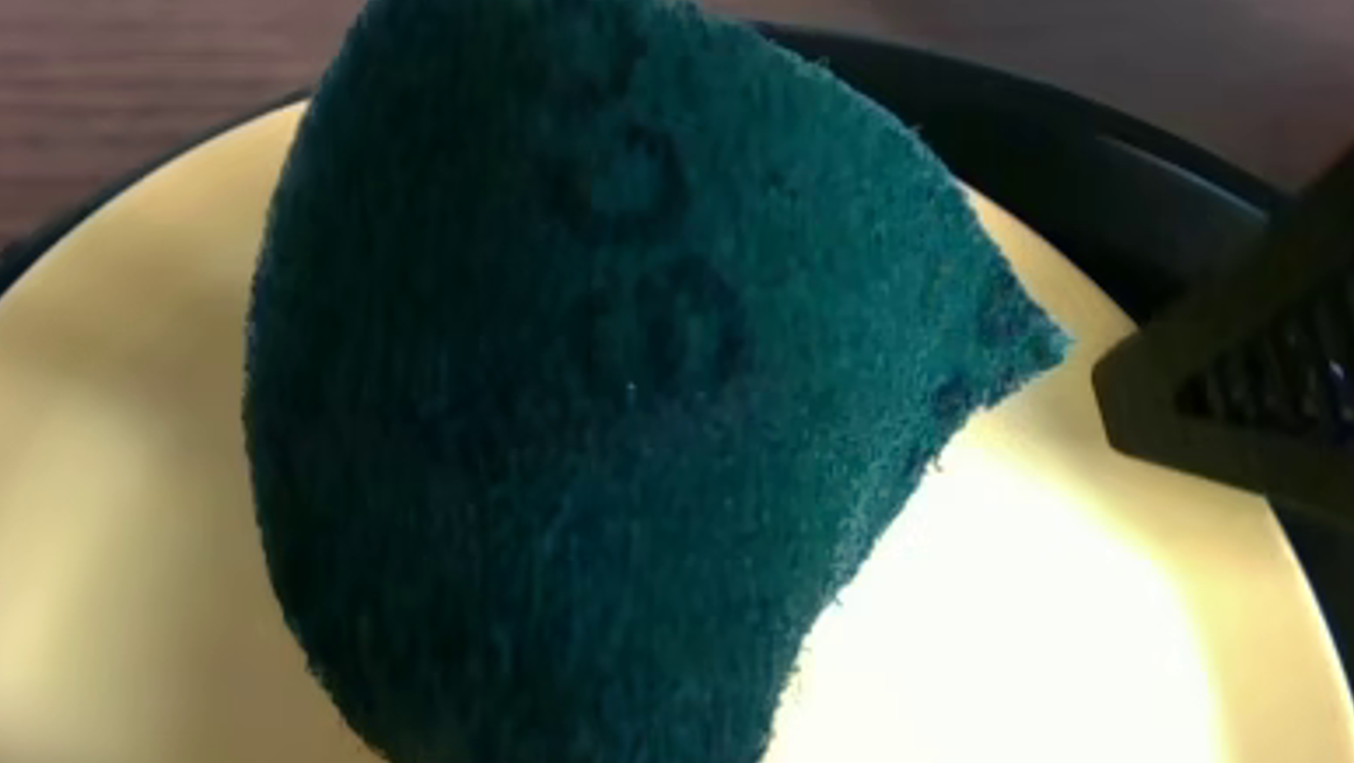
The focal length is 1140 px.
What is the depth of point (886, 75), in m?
0.212
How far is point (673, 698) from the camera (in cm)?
6.7
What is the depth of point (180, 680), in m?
0.140
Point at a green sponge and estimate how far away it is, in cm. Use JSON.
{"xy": [642, 313], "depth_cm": 6.7}
